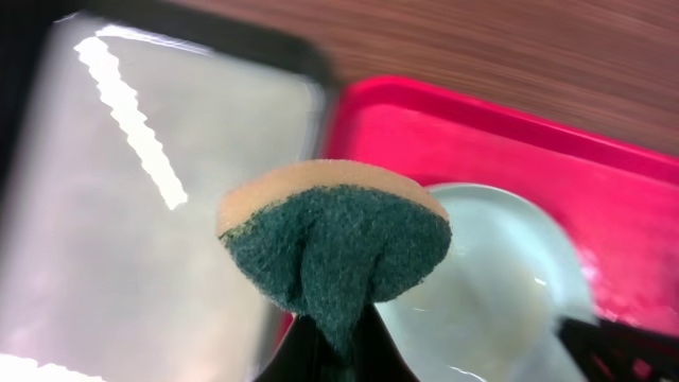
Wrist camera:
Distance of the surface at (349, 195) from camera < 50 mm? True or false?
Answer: False.
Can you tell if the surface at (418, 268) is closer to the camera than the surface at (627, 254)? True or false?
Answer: True.
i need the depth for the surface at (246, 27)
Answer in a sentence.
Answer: From the viewpoint of this photo, the surface at (246, 27) is 227 mm away.
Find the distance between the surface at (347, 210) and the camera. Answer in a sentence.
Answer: Measured from the camera, the surface at (347, 210) is 76 mm away.
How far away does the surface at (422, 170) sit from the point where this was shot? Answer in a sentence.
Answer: The surface at (422, 170) lies at roughly 239 mm from the camera.
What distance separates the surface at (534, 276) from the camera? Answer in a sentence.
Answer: Looking through the camera, the surface at (534, 276) is about 248 mm away.
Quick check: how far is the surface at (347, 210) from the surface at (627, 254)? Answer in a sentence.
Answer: The distance of the surface at (347, 210) from the surface at (627, 254) is about 286 mm.
